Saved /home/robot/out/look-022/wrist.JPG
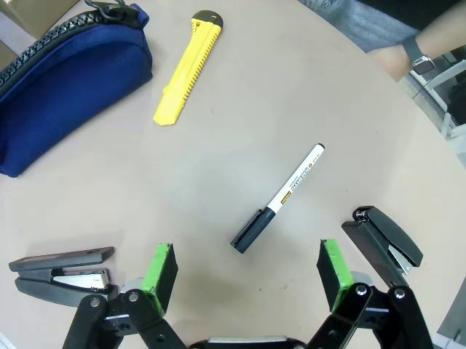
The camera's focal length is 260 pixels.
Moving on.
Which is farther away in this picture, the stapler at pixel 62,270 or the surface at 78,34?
The stapler at pixel 62,270 is deeper.

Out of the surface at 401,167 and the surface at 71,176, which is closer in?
It looks like the surface at 71,176 is nearer.

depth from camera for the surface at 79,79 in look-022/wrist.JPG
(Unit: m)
The depth is 0.194 meters.

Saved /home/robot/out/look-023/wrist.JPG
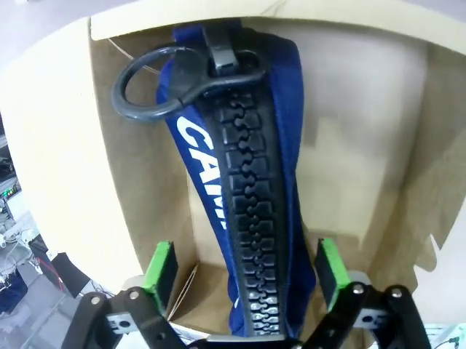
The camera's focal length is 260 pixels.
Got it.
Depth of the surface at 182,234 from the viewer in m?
It's about 0.233 meters away.

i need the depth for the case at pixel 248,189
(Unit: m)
It's 0.101 meters away.

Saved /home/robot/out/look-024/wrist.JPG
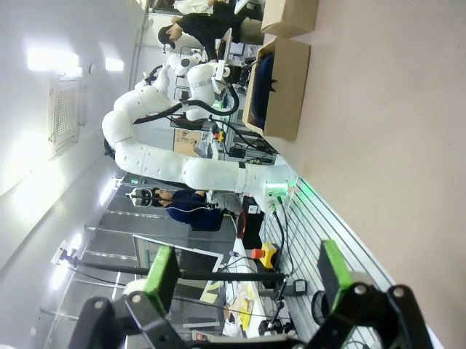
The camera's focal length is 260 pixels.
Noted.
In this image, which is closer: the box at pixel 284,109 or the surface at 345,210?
The surface at 345,210, I think.

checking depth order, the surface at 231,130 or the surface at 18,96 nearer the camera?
That would be the surface at 18,96.

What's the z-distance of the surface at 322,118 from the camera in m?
0.504 meters or so.

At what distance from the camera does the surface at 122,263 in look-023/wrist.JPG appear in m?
About 0.185 meters.

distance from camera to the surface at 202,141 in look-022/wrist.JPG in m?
It's 0.255 meters away.

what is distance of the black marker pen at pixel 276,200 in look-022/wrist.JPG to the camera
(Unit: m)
Depth: 0.252 meters.

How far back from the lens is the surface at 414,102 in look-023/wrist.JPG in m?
Maybe 0.144 meters.

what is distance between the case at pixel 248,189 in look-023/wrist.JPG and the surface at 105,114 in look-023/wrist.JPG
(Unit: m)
Approximately 0.086 meters.

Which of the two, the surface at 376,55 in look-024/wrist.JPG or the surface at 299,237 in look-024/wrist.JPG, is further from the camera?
The surface at 299,237 in look-024/wrist.JPG is the more distant one.

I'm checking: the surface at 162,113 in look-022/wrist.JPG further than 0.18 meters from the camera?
yes

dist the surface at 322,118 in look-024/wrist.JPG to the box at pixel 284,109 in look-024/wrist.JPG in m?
Estimated: 0.115 meters.

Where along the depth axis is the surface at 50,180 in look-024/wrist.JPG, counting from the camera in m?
Maybe 2.268 meters.

